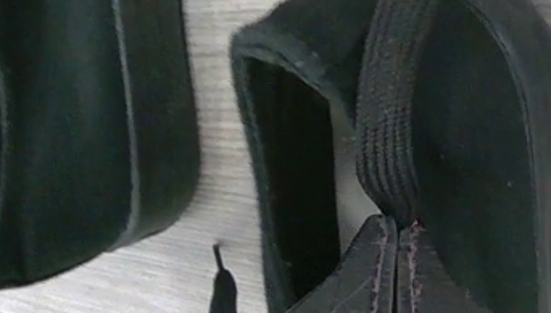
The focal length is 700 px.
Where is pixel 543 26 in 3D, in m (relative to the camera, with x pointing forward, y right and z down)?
(0.160, 0.065, -0.032)

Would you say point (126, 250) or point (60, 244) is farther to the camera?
point (126, 250)

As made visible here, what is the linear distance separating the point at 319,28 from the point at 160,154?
0.127m

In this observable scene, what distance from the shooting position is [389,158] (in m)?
0.130

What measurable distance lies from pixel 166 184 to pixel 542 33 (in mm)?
141

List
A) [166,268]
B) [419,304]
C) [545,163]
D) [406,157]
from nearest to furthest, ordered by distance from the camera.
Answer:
[419,304] → [406,157] → [545,163] → [166,268]

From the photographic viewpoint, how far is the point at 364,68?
12.8 cm

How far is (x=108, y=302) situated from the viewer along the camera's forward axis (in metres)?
0.333

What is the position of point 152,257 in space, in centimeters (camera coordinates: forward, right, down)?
(30.2, -4.9, 4.1)

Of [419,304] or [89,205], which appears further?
[89,205]

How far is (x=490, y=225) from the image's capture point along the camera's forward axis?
0.159 metres

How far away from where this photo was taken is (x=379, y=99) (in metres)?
0.127

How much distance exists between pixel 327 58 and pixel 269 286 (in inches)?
2.83

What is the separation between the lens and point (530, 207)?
0.503 ft

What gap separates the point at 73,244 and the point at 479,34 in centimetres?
15.5

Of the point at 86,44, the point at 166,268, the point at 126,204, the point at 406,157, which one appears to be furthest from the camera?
the point at 166,268

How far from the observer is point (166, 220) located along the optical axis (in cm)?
26.2

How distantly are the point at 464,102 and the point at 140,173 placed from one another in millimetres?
123

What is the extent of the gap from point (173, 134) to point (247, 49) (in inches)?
4.84

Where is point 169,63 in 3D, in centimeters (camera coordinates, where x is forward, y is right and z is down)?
(24.0, -3.3, -3.1)

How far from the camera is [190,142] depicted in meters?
0.254

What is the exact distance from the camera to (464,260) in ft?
0.535

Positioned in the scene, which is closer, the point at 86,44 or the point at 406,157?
the point at 406,157
